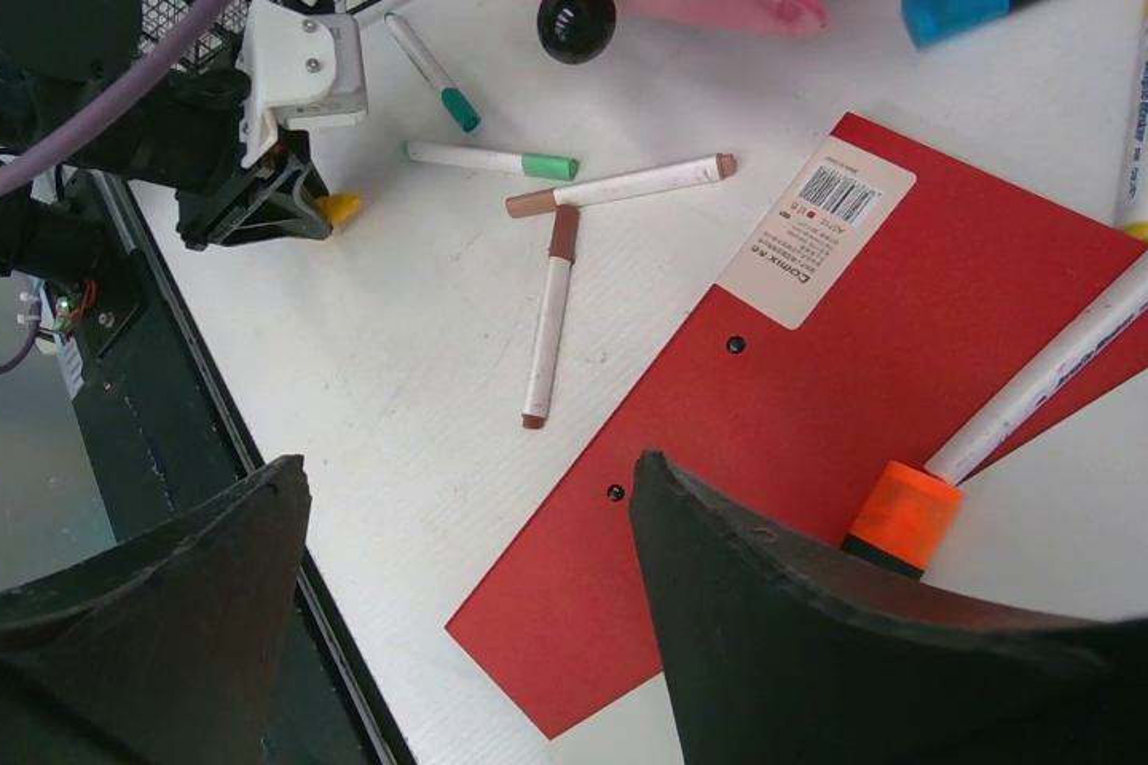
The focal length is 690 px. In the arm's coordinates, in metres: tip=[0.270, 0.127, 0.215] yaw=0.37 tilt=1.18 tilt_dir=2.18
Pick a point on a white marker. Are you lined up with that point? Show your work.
White marker: at (710, 168)
Where the gripper would land if lowered vertically: (686, 513)
Gap right in the image ≈ 0.026 m
Gap up in the image ≈ 0.165 m
Image right, in the arm's axes = (cos(yaw), sin(yaw)) = (cos(0.37), sin(0.37)) = (0.932, 0.362)
Image up, in the arm's axes = (-sin(yaw), cos(yaw)) = (-0.362, 0.932)
Move = gap right × image right + gap up × image up = 0.026 × (0.932, 0.362) + 0.165 × (-0.362, 0.932) = (-0.035, 0.163) m
New position = tip + move = (0.270, 0.127) + (-0.035, 0.163) = (0.235, 0.290) m
Distance to move = √((-0.035)² + 0.163²) = 0.167 m
Lined up (within 0.02 m)? 0.167 ≥ 0.02, so no
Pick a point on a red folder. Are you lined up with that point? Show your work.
Red folder: at (847, 391)
Where the gripper would land if lowered vertically: (686, 513)
Gap right in the image ≈ 0.073 m
Gap up in the image ≈ 0.046 m
Image right, in the arm's axes = (cos(yaw), sin(yaw)) = (cos(0.37), sin(0.37)) = (0.932, 0.362)
Image up, in the arm's axes = (-sin(yaw), cos(yaw)) = (-0.362, 0.932)
Move = gap right × image right + gap up × image up = 0.073 × (0.932, 0.362) + 0.046 × (-0.362, 0.932) = (0.051, 0.069) m
New position = tip + move = (0.270, 0.127) + (0.051, 0.069) = (0.321, 0.196) m
Distance to move = √(0.051² + 0.069²) = 0.086 m
Lined up (within 0.02 m)? 0.086 ≥ 0.02, so no
